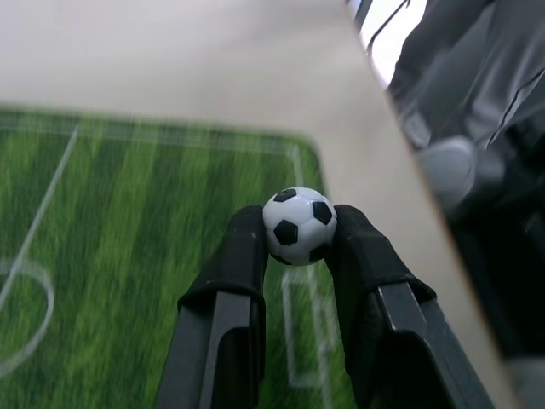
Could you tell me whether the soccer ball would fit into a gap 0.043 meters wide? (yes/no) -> Yes.
